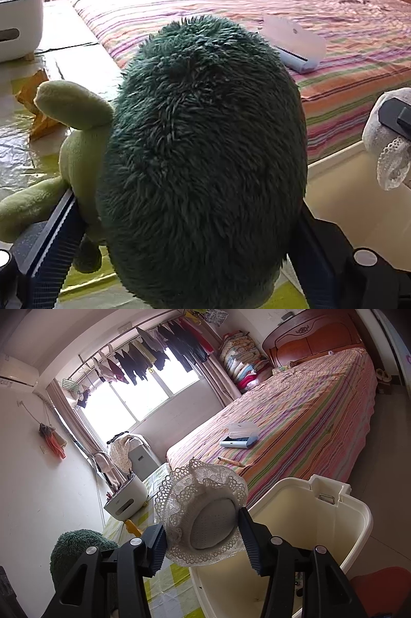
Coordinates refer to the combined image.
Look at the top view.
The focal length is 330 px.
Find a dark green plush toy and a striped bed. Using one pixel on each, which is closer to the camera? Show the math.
Dark green plush toy: at (201, 167), depth ≈ 8.0 cm
Striped bed: at (338, 38), depth ≈ 72.1 cm
Compare the depths: 8.0 < 72.1
Answer: dark green plush toy
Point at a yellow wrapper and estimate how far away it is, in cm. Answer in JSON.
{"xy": [42, 126], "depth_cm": 34.7}
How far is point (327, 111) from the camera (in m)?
0.465
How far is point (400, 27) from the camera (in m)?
1.005
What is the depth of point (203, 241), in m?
0.078
